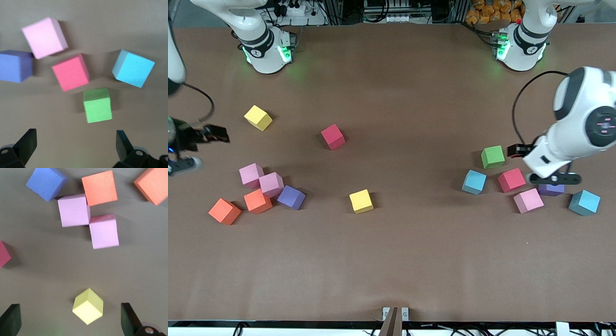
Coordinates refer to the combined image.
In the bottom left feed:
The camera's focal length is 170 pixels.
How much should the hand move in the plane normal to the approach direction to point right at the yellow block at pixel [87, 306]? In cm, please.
2.8 to the right, 14.4 down
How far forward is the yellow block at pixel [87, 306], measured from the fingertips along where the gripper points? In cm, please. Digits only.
28.4
